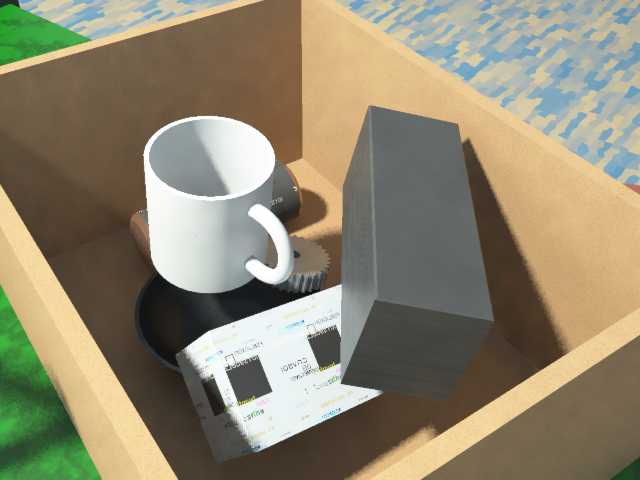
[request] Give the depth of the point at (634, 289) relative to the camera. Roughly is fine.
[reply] 44cm
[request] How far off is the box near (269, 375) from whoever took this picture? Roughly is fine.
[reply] 42cm
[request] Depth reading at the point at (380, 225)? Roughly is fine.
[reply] 40cm
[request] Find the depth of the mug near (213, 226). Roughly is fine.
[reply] 46cm
